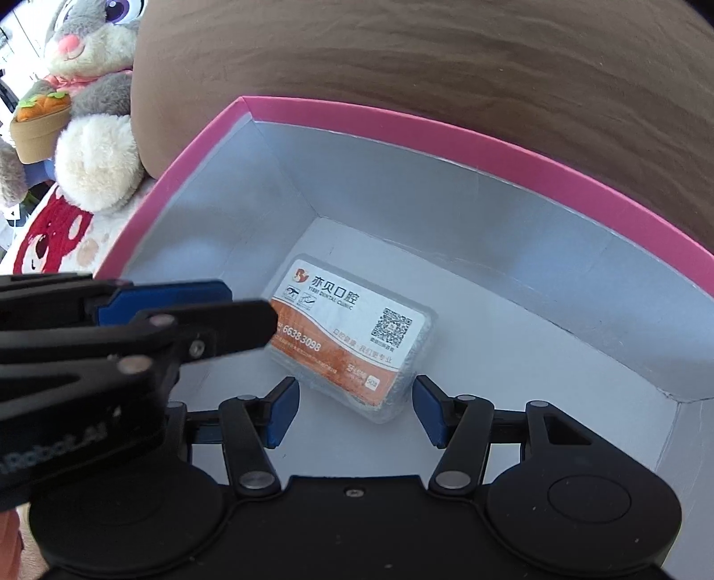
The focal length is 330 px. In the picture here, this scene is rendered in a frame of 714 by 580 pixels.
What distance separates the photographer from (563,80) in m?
0.07

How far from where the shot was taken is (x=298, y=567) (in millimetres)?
36

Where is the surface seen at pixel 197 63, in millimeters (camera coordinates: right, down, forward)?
(-107, -167, 161)

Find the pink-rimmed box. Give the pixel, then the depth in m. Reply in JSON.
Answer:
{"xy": [401, 121], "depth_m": 0.102}

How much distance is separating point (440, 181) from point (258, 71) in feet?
0.38

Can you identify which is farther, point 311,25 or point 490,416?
point 311,25

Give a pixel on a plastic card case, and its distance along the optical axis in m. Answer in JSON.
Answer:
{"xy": [352, 338], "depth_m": 0.157}

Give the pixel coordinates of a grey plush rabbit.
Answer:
(89, 57)

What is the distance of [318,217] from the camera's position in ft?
0.75

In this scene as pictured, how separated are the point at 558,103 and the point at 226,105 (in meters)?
0.18

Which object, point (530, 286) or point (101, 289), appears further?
point (530, 286)

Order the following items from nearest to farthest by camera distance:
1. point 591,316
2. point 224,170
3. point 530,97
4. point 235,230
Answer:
point 530,97 → point 591,316 → point 224,170 → point 235,230

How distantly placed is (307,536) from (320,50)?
0.17 metres

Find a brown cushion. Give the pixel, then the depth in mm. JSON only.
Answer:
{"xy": [446, 66], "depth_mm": 90}

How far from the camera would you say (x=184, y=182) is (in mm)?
135

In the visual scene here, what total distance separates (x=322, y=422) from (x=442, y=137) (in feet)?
0.49

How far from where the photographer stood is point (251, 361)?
20.2 cm

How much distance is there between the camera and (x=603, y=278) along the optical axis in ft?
0.33

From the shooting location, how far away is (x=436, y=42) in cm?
8.5

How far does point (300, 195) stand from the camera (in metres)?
0.20

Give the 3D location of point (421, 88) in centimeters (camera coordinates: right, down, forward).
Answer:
(2.5, -8.1, 10.1)
